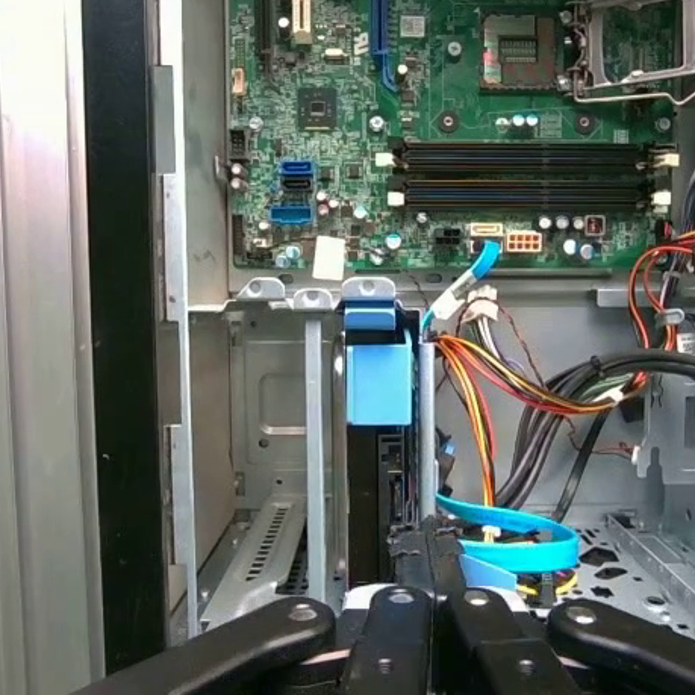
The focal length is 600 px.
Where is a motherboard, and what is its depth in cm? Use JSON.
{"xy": [409, 127], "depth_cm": 33.2}
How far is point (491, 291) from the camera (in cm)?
34.0
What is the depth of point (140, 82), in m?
0.173
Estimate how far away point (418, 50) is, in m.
0.330
